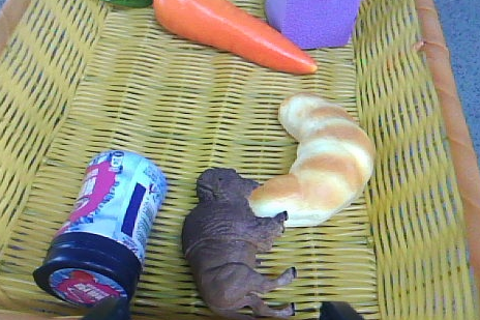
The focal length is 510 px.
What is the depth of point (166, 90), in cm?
38.7
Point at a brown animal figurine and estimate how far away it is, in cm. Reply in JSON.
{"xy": [223, 235], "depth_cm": 28.2}
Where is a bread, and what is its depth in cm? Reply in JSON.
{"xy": [329, 173], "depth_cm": 30.4}
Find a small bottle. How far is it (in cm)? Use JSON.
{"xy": [95, 256], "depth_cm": 24.4}
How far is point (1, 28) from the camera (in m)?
0.31
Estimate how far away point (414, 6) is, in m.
0.38
